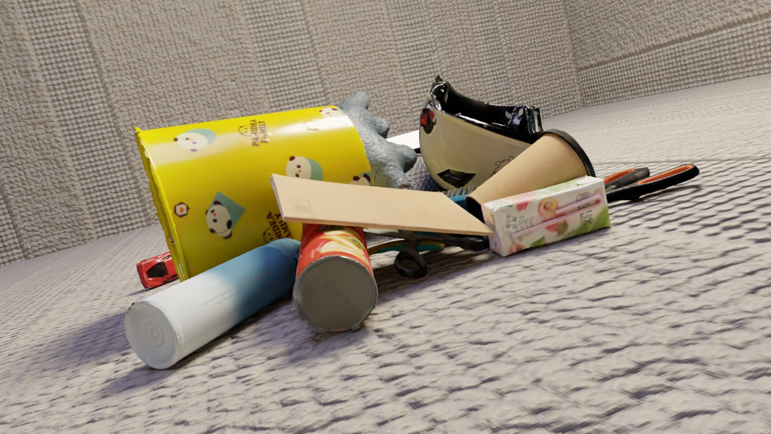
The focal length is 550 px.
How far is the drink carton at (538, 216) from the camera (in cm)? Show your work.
Opposite edges: (489, 237), (608, 205)
Real span across the line of sight ~ 12.7 cm
Span in the image = sqrt((608 - 489)**2 + (237 - 205)**2) = 123 px
Distance = focal length * real span / span in the image = 550 * 12.7 / 123 = 56.8 cm
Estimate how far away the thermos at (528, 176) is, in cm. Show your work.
Opposite edges: (465, 203), (585, 152)
Real span across the line of sight ~ 14.8 cm
Span in the image = sqrt((585 - 465)**2 + (203 - 152)**2) = 130 px
Distance = focal length * real span / span in the image = 550 * 14.8 / 130 = 62.6 cm
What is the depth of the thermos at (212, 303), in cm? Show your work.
Opposite edges: (127, 339), (297, 262)
Real span across the line of sight ~ 19.1 cm
Span in the image = sqrt((297 - 127)**2 + (339 - 262)**2) = 187 px
Distance = focal length * real span / span in the image = 550 * 19.1 / 187 = 56.2 cm
